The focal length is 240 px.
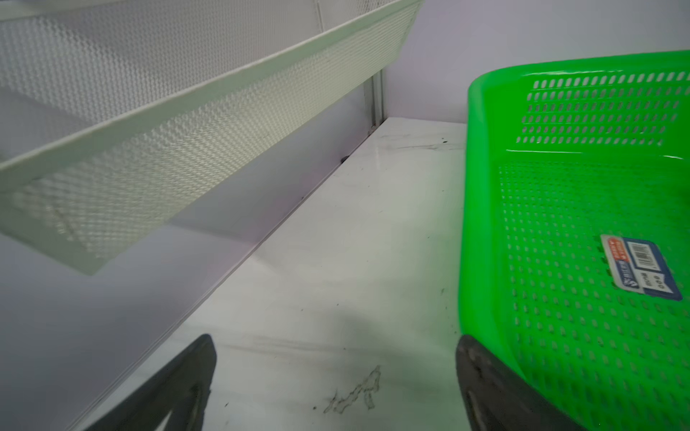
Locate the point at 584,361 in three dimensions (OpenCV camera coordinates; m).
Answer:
(0.163, 0.092, 0.160)

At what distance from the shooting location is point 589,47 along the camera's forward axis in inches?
12.17

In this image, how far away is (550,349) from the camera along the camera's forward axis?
0.17 m

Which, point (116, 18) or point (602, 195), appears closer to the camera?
point (116, 18)

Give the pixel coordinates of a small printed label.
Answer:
(638, 267)

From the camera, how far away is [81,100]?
16.2 cm

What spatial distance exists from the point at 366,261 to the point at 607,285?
0.642ft

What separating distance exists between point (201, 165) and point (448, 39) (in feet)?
1.45

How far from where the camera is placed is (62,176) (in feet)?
0.26

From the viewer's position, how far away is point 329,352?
7.94 inches

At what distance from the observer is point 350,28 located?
0.15 meters

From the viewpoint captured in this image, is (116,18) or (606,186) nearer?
(116,18)

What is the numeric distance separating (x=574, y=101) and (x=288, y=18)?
0.34 metres

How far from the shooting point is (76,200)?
0.09 metres

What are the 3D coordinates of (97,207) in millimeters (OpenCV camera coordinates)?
(-91, -2, 92)

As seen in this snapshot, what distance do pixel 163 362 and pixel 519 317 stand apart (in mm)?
308

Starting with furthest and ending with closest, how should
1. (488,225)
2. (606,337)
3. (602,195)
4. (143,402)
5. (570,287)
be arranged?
(602,195) > (570,287) > (606,337) > (488,225) > (143,402)

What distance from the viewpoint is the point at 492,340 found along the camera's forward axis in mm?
96
